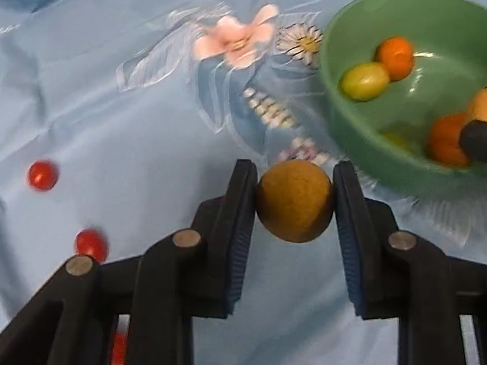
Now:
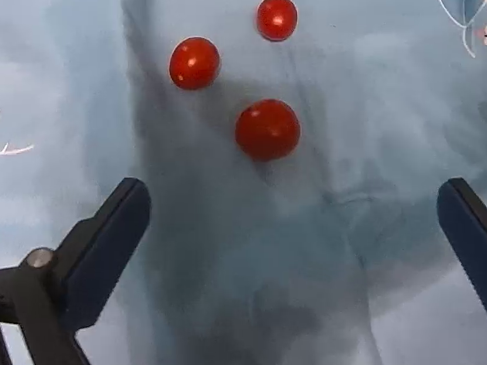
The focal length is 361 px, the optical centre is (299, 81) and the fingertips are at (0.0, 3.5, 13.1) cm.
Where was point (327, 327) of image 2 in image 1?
out of view
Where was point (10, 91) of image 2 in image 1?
out of view
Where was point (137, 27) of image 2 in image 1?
[8, 295]
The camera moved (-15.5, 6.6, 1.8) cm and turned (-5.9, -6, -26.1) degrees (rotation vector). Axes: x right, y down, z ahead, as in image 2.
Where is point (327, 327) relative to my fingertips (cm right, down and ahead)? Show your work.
Same point in image 1: out of view, so can't triangulate
Estimated depth ~ 12.6 cm
Right of the camera ~ 1.2 cm
Down from the camera ~ 10.4 cm
From the fingertips = (right, down, depth) - fingertips = (1.2, 10.4, 12.6) - (0.0, 3.5, 13.1) = (1.2, 6.9, -0.5) cm
Between the fingers? no
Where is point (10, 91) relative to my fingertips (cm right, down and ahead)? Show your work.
Same point in image 1: out of view, so can't triangulate
Estimated depth ~ 16.0 cm
Right of the camera ~ -16.8 cm
Down from the camera ~ 0.6 cm
From the fingertips = (right, down, depth) - fingertips = (-16.8, 0.6, 16.0) - (0.0, 3.5, 13.1) = (-16.8, -2.9, 2.9) cm
Between the fingers? no
